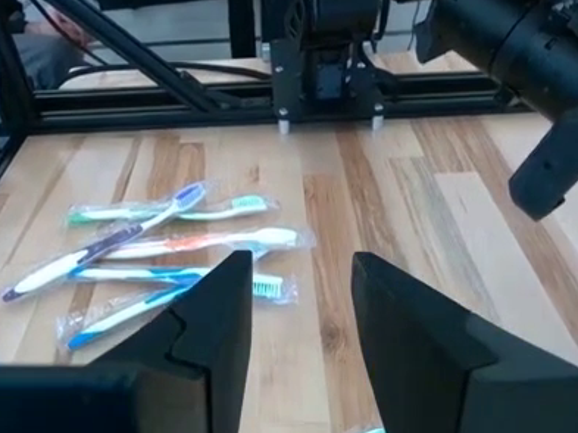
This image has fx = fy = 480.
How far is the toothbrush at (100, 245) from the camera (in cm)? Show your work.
Physical size ≈ 18.5 cm
Opposite edges: (2, 301), (203, 189)
Size in pixels = sqrt((203 - 2)^2 + (301 - 189)^2) = 230 px
Distance from the camera = focal length * physical size / size in pixels = 480 * 18.5 / 230 = 38.6 cm
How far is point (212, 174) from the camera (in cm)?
49.5
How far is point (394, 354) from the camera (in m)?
0.079
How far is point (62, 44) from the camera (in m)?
1.083
